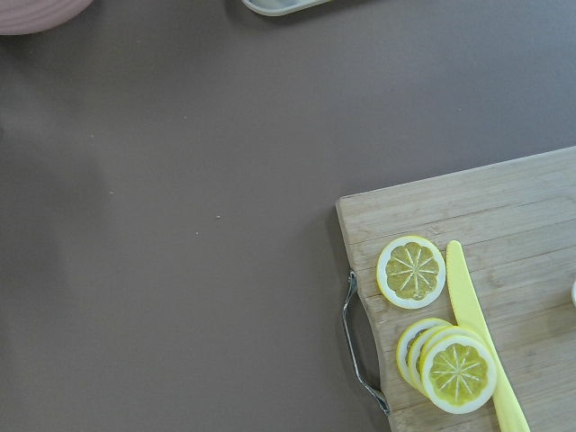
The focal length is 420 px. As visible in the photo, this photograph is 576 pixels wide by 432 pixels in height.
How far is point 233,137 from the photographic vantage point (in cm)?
36.7

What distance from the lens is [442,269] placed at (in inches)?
13.50

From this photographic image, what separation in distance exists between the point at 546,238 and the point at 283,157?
0.238m

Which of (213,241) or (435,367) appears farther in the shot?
(213,241)

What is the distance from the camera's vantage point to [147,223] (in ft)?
1.146

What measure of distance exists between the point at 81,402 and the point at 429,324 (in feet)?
0.918

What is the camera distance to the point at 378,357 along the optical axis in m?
0.342

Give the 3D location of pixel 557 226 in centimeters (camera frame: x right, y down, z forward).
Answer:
(23.3, 0.7, 36.2)

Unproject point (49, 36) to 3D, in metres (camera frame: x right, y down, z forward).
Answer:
(-0.211, -0.161, 0.367)

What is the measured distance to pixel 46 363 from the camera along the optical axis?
1.069ft

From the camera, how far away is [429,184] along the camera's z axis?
0.359 m

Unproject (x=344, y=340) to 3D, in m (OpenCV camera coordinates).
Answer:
(0.046, 0.102, 0.348)

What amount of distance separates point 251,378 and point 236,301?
62mm

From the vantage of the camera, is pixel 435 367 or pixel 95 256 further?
pixel 95 256

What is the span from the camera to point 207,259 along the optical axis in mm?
349

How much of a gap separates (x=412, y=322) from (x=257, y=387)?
0.135 meters

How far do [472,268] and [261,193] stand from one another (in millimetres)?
188

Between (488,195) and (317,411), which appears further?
(488,195)

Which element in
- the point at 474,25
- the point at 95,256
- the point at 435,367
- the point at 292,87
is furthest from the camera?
the point at 474,25

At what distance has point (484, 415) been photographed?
331mm

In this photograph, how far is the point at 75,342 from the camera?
33.0cm

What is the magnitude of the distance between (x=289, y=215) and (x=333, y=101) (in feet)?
0.372

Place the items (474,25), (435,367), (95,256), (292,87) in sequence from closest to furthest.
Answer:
(435,367) → (95,256) → (292,87) → (474,25)
